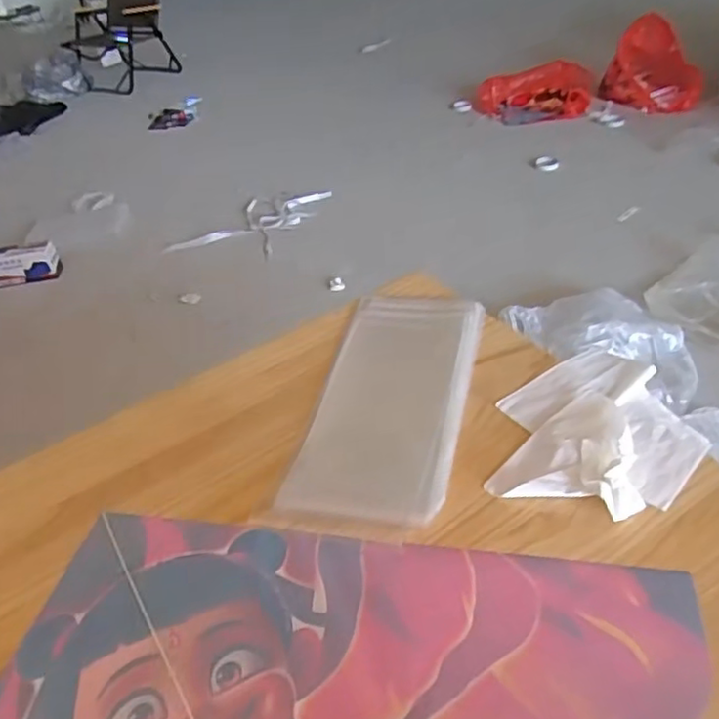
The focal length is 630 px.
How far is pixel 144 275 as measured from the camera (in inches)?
75.14

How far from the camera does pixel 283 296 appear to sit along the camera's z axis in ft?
5.762

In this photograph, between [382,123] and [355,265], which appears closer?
[355,265]

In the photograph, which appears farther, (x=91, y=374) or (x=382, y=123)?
(x=382, y=123)

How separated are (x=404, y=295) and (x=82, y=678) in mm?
540

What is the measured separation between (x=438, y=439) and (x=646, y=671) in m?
0.258

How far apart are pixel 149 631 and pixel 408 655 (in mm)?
210

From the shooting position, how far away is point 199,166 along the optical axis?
7.974ft

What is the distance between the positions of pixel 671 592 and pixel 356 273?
1440mm

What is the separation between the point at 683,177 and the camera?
5.808 feet

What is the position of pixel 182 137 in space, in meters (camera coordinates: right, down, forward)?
(-0.752, -0.942, 2.675)

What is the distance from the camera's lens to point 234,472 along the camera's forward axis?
637mm

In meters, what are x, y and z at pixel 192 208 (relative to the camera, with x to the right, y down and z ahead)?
(-0.580, -0.525, 2.195)

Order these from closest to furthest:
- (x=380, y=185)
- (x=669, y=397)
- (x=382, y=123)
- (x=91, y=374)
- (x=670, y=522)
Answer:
(x=670, y=522) < (x=669, y=397) < (x=91, y=374) < (x=380, y=185) < (x=382, y=123)

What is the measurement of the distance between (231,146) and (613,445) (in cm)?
231.4

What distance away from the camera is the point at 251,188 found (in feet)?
7.400

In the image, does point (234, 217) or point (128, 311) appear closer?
point (128, 311)

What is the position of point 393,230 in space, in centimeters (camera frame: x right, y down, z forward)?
(10.4, -40.0, 194.7)

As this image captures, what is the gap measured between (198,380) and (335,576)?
32.8 centimetres

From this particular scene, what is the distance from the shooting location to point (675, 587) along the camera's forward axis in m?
0.490

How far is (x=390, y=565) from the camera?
20.91 inches

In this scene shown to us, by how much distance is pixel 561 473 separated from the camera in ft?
1.858

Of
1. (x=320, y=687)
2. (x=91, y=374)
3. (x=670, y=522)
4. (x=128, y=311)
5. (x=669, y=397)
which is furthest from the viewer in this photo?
(x=128, y=311)
